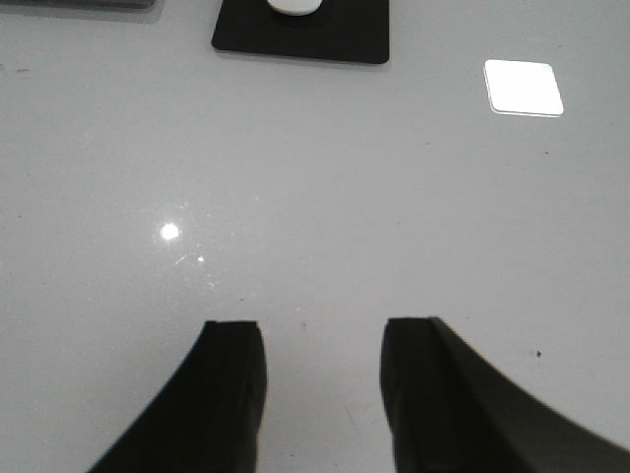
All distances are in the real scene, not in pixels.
Based on this photo, what's the distance between the spot at pixel 108,174 and the spot at pixel 330,399?
Answer: 23 centimetres.
Based on this photo, what's the distance between the spot at pixel 382,39 and the spot at pixel 123,206?
Answer: 28 centimetres.
Based on this photo, what's the distance between the spot at pixel 367,434 and the spot at pixel 172,294?
Answer: 15 centimetres.
What distance separates the spot at pixel 172,294 from the camera?
Answer: 32 centimetres.
